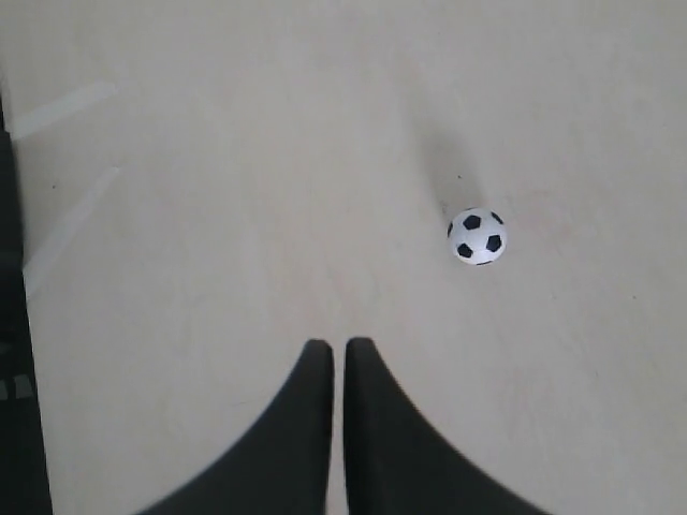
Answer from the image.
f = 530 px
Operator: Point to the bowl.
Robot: Not in view
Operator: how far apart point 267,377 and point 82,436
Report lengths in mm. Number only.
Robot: 138
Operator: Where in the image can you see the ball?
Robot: 478,237
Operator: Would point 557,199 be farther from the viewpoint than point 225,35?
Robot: No
